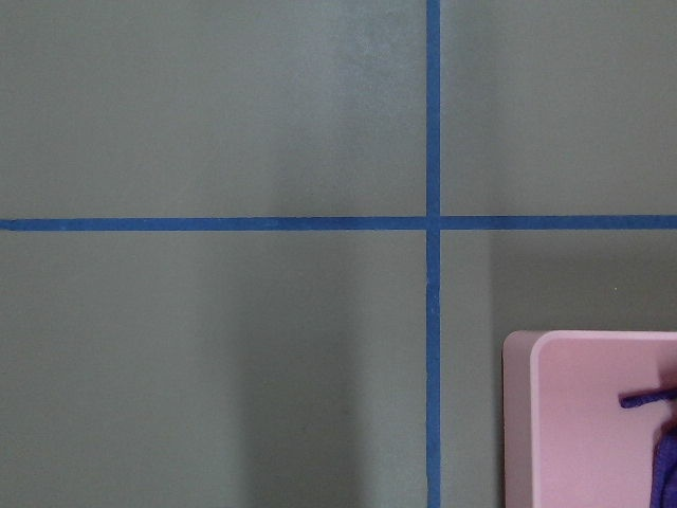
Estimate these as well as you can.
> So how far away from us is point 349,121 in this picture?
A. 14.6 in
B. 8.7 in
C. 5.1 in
A. 14.6 in
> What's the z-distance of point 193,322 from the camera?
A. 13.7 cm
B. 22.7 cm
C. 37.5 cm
C. 37.5 cm
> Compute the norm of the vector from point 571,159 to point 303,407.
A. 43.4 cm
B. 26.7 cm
B. 26.7 cm
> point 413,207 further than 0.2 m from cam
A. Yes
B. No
A. Yes
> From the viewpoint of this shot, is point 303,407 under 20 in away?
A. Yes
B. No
A. Yes
